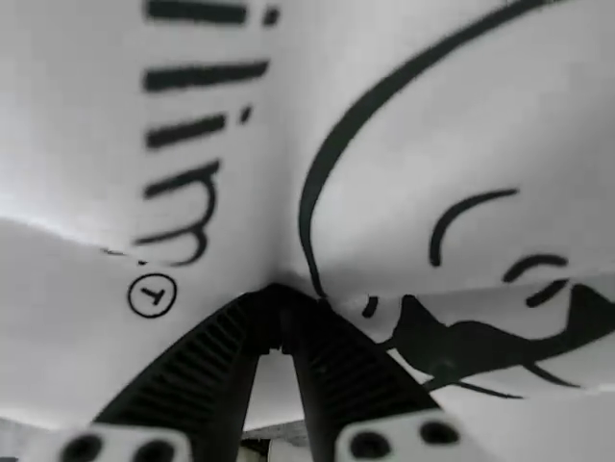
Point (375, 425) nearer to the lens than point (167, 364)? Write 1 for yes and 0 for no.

1

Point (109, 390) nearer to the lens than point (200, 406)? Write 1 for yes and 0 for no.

0

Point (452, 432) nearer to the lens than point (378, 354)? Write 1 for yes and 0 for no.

1

